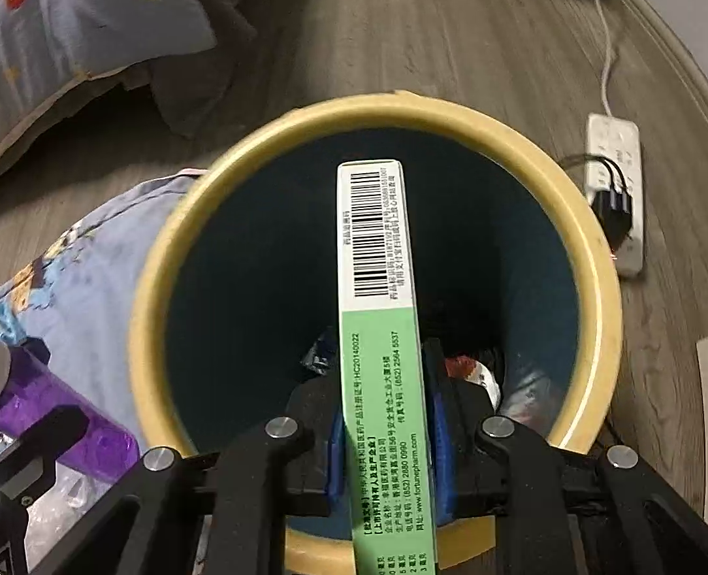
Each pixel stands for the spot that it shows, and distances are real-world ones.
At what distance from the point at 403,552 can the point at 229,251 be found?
22.5 centimetres

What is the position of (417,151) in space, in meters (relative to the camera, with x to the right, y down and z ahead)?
(0.038, -0.083, 0.235)

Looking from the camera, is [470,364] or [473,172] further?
[470,364]

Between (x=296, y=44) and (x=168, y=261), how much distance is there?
66.2cm

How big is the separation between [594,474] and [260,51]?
876 mm

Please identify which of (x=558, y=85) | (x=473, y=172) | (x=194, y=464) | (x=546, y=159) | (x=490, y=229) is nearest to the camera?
(x=194, y=464)

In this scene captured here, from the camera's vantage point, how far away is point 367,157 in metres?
0.250

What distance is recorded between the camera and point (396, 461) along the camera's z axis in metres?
0.083

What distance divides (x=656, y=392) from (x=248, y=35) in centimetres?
84.0

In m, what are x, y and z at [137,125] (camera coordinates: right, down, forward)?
(-0.495, -0.348, 0.755)

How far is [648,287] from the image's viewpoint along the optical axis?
376mm

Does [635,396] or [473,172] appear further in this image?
[635,396]

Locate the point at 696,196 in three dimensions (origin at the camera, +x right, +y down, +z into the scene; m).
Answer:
(0.458, -0.114, 0.384)

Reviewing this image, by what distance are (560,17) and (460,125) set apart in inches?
24.78

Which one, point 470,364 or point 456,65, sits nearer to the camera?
point 470,364

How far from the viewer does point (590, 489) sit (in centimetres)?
6.2

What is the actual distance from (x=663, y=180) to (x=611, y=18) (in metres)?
0.399

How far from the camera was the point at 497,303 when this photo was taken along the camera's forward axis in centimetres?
33.8

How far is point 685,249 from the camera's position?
0.373 meters

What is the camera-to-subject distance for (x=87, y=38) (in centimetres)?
44.1

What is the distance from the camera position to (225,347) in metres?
0.272

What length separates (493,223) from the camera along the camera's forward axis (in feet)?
0.829

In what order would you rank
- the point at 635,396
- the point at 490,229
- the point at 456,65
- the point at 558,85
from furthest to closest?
the point at 456,65, the point at 558,85, the point at 635,396, the point at 490,229
